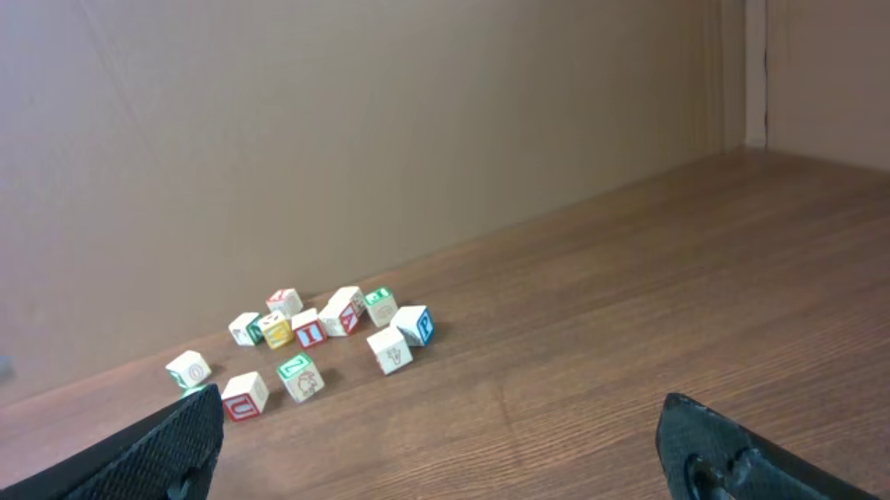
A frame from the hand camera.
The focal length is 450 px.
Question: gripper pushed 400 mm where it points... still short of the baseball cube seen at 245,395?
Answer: no

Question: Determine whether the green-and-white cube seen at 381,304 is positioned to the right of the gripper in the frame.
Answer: no

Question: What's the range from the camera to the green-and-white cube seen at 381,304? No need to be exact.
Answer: 503 mm

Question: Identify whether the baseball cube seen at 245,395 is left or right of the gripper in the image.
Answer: left

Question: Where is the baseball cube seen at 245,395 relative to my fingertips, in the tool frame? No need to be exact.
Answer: left: 185 mm, down: 229 mm, forward: 254 mm

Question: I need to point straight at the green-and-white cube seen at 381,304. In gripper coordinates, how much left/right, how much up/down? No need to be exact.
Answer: left: 68 mm, down: 194 mm

